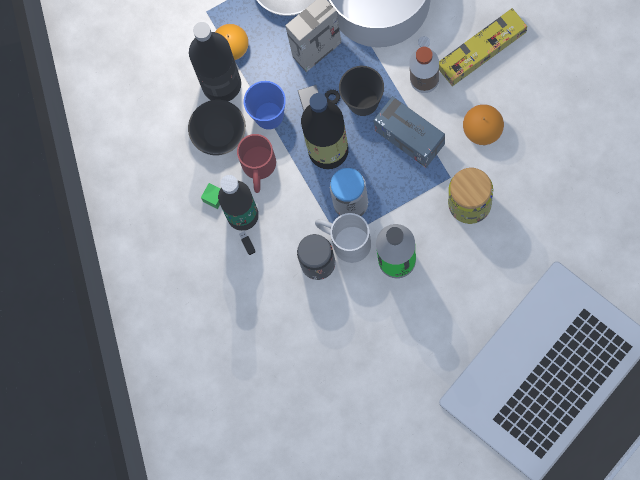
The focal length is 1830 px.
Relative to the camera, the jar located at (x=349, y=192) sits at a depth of 3.25 metres.
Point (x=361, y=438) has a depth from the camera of 3.29 metres.
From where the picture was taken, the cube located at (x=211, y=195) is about 3.38 metres away.
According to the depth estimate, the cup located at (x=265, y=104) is 3.44 metres from the camera.
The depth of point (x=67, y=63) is 3.49 metres.
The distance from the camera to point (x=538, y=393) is 3.28 metres.
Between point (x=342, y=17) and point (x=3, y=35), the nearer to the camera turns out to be point (x=342, y=17).
